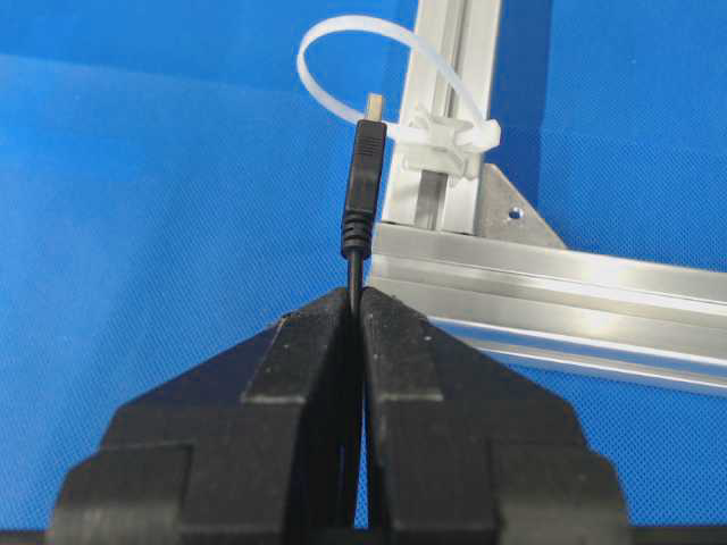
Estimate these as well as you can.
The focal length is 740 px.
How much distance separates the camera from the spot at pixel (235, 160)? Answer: Close to 0.268 m.
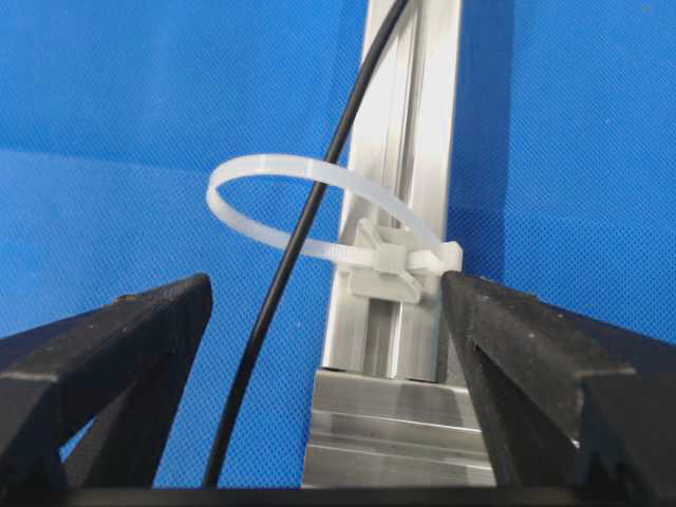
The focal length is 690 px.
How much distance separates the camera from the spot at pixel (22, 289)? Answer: Close to 0.210 m.
